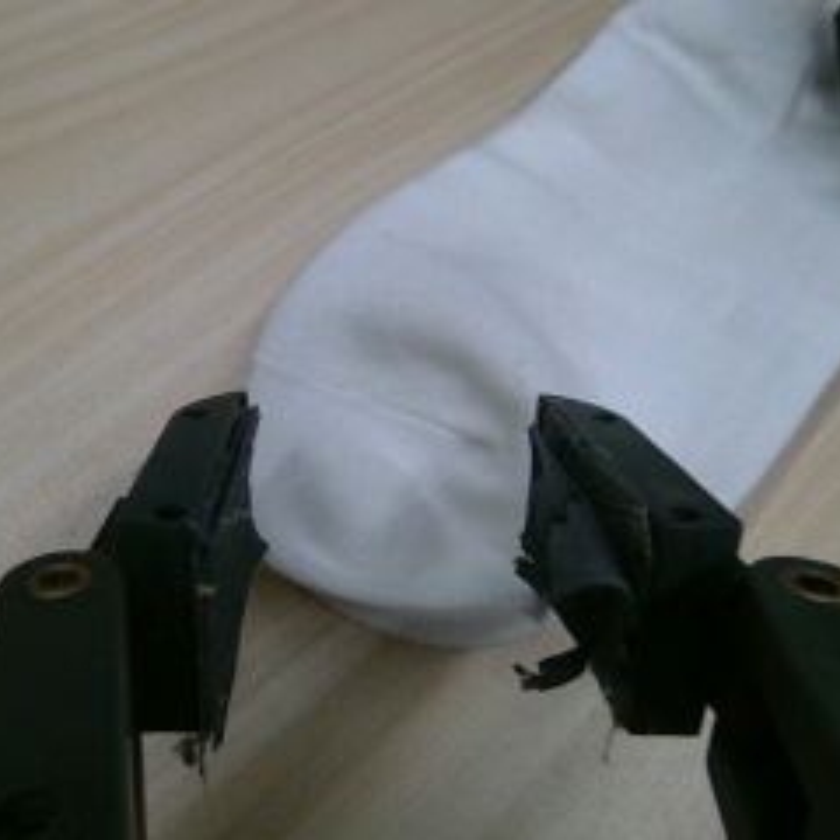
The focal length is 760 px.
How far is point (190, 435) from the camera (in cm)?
8.5
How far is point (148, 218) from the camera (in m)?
0.147
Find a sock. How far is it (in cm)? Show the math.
Pixel: (645, 260)
Edge pixels: (438, 167), (756, 477)
Apparent size = √((756 − 438)² + (477 − 167)²) = 444 px
Physical size ≈ 8.2 cm
Distance = focal length × physical size / apparent size = 760 × 8.2 / 444 = 14.0 cm
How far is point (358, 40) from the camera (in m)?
0.181
